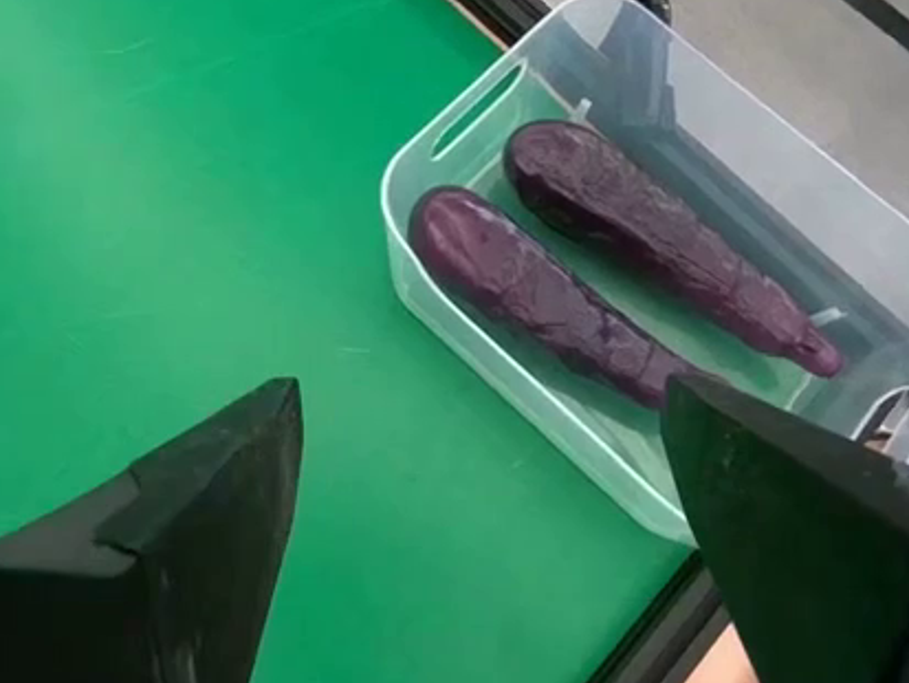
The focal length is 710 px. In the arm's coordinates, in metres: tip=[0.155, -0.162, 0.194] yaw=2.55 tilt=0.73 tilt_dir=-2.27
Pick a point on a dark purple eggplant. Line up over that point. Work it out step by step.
Dark purple eggplant: at (588, 192)
Spot straight below the gripper: (384, 508)
Error right in the image: about 0.081 m
Error up in the image: about 0.124 m
Image right, in the arm's axes = (cos(yaw), sin(yaw)) = (cos(2.55), sin(2.55)) = (-0.830, 0.558)
Image up, in the arm's axes = (-sin(yaw), cos(yaw)) = (-0.558, -0.830)
Move = error right * image right + error up * image up = 0.081 * (-0.830, 0.558) + 0.124 * (-0.558, -0.830) = (-0.136, -0.058) m
Goal = tip + move = (0.155, -0.162) + (-0.136, -0.058) = (0.019, -0.220) m
Length of the move = sqrt((-0.136)^2 + (-0.058)^2) = 0.148 m
Lined up before moving (within 0.02 m)? 0.148 >= 0.02, so no
